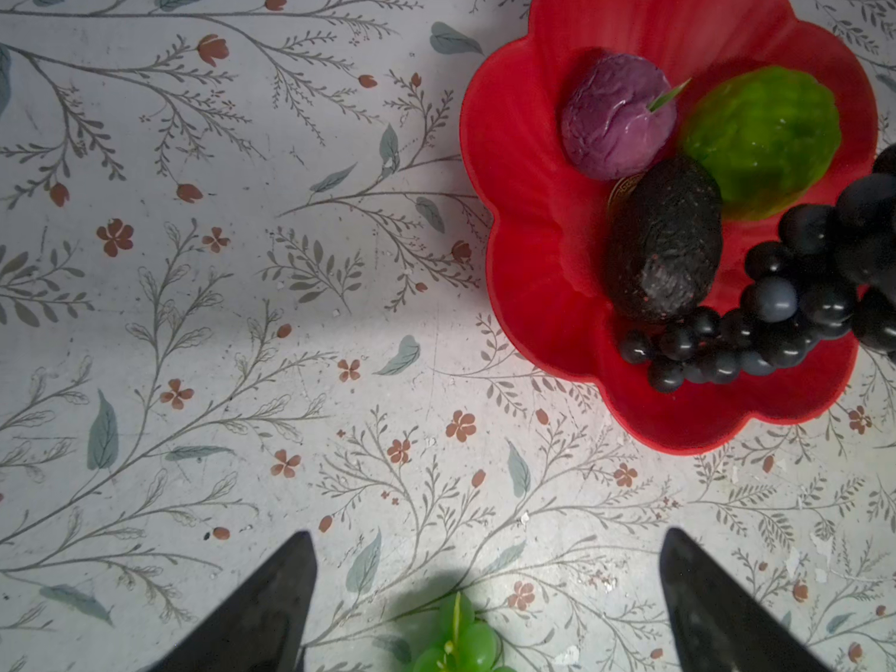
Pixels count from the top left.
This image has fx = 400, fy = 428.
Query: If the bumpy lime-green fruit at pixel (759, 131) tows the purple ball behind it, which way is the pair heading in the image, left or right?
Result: right
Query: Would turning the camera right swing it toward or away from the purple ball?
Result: toward
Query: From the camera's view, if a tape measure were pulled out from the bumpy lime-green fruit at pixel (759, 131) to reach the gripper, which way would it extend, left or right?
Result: left
